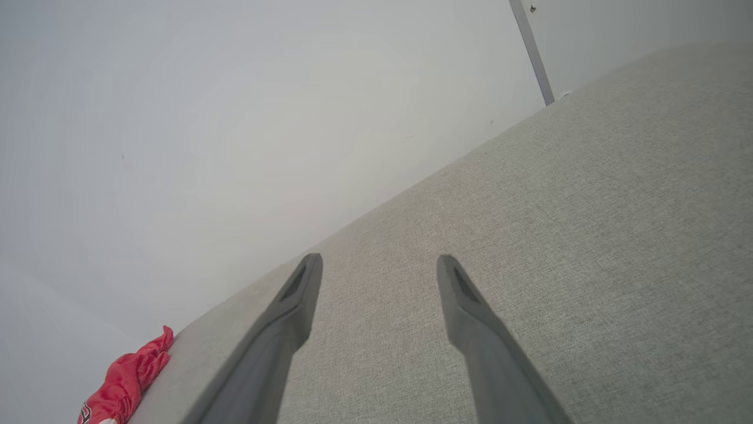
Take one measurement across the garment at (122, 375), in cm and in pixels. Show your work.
Physical span ≈ 7.1 cm
Endpoints: (110, 366), (144, 390)
Span in the image = √((144 - 110)² + (390 - 366)²) = 42 px
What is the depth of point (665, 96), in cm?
26.8
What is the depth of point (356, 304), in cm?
29.5
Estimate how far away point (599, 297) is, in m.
0.175
